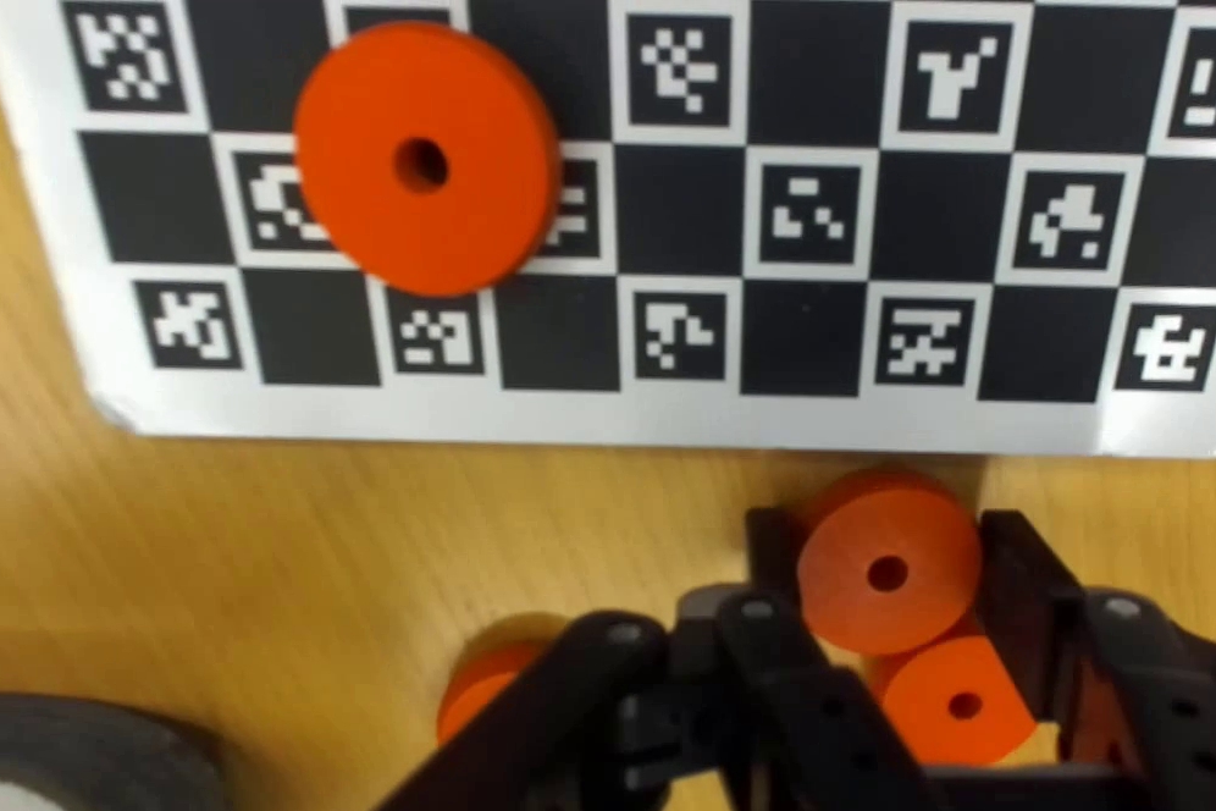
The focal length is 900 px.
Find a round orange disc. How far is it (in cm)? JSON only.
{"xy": [485, 667], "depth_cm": 18.0}
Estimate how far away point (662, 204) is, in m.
0.139
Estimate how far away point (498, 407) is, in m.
0.152
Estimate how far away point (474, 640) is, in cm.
18.4
